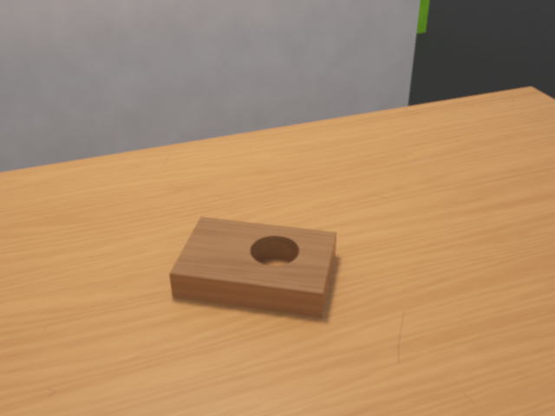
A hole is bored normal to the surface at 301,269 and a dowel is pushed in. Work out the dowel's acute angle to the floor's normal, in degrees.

0

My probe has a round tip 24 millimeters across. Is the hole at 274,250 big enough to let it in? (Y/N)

Y

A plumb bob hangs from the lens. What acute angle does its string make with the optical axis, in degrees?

57

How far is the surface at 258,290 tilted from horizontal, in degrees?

90

